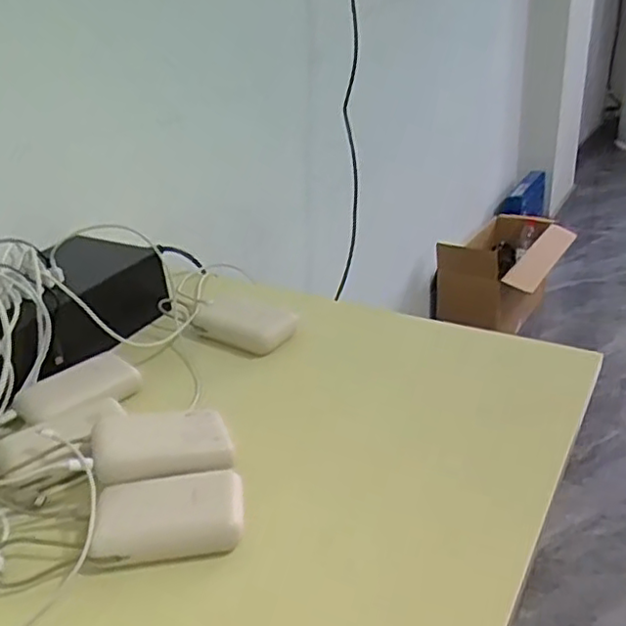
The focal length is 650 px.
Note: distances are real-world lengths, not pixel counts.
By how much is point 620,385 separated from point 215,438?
1562 millimetres

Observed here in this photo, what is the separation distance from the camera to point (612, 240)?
2.52 metres

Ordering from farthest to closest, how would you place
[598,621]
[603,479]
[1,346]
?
[603,479] > [598,621] > [1,346]

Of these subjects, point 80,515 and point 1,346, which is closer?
point 80,515

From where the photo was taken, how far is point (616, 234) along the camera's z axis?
256.6cm

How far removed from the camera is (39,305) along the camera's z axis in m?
0.60

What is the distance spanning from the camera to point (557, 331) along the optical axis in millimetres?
2171

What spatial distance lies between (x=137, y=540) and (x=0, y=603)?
0.314 ft

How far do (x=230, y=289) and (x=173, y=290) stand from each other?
0.225ft

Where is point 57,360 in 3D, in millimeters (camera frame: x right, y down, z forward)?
(-249, 46, 637)

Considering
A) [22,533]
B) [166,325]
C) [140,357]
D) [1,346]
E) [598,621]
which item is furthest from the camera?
[598,621]

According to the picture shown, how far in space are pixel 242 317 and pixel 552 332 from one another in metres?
1.69

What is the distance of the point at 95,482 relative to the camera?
463 mm

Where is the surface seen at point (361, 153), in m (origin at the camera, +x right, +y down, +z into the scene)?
(0.169, -0.560, 2.288)

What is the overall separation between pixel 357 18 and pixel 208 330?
0.79 metres

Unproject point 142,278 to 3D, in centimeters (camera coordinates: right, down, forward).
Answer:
(-18.6, -3.8, 71.4)

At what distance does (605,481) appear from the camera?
4.816 ft

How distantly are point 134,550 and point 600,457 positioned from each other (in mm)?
1373

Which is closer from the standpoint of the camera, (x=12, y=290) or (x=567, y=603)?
(x=12, y=290)

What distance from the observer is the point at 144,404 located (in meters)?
0.62

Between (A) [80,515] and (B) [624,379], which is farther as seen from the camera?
(B) [624,379]

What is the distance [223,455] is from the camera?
49.6cm

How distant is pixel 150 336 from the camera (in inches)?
28.61
